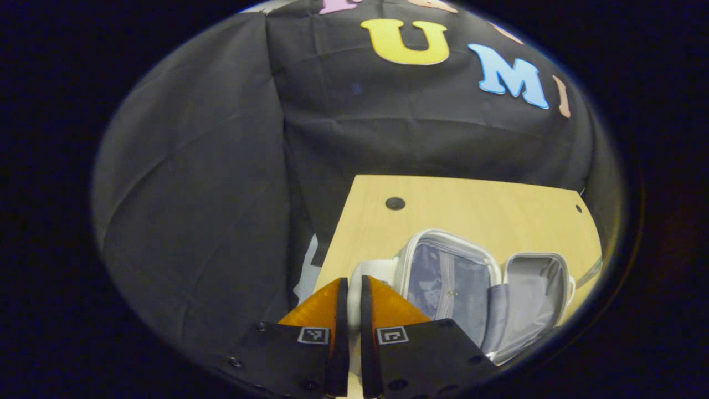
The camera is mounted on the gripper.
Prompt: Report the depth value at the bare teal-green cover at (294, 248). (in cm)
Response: not visible

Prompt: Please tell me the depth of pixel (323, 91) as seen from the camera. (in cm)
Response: about 70.3 centimeters

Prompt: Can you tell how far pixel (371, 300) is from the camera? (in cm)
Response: about 10.6 centimeters

